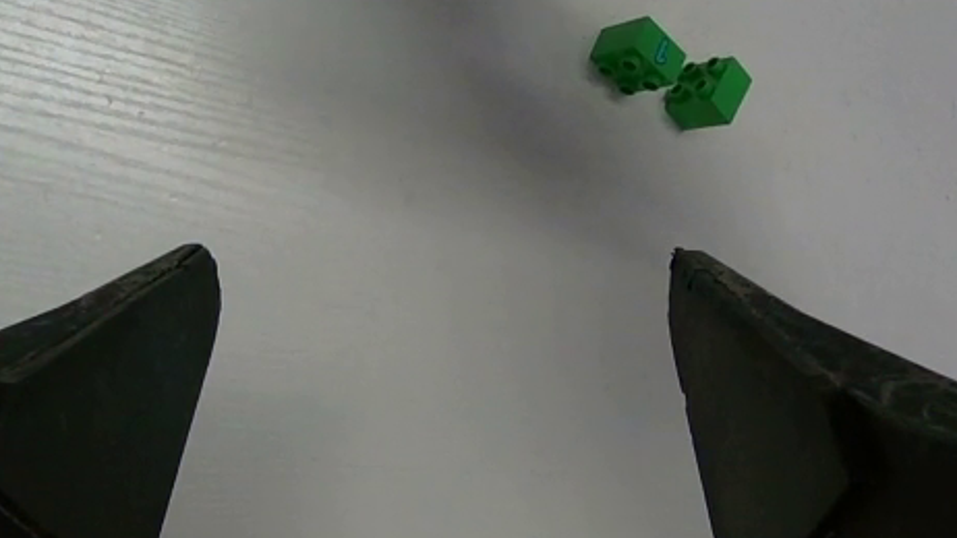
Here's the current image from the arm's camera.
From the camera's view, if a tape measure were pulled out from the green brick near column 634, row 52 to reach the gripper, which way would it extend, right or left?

left

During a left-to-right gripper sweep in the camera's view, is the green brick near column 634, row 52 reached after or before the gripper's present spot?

after

